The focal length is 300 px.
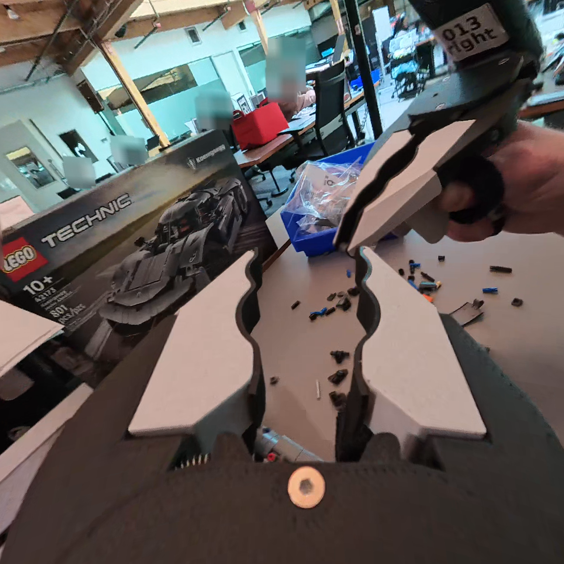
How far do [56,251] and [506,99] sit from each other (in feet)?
1.57

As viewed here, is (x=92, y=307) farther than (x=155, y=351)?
Yes

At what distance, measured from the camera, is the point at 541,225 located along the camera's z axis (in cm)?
21.3

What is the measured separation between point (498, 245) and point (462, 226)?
0.815 ft

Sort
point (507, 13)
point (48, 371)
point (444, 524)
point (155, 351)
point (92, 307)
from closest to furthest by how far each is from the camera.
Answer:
point (444, 524)
point (155, 351)
point (507, 13)
point (92, 307)
point (48, 371)

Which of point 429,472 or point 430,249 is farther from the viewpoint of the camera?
point 430,249

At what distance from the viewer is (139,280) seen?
0.47 meters

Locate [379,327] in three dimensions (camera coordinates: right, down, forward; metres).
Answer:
(0.029, 0.013, 0.085)

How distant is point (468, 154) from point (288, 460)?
25.3 cm

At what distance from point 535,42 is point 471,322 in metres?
0.25

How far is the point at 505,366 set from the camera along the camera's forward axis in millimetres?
267

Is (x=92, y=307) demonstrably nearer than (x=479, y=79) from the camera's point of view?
No

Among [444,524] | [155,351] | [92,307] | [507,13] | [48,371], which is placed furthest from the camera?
[48,371]

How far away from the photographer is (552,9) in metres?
3.71

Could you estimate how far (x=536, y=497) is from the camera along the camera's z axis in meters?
0.05

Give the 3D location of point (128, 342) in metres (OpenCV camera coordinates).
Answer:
(-0.230, 0.092, 0.474)

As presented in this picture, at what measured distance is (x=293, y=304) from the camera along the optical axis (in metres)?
0.48

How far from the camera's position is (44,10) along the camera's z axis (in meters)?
5.28

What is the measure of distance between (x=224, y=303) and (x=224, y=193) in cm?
49.5

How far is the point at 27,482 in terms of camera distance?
419 millimetres

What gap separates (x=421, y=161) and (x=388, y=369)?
0.14 m

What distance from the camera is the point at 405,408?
63 millimetres

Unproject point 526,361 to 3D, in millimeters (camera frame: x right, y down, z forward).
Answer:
(232, 76, 261)
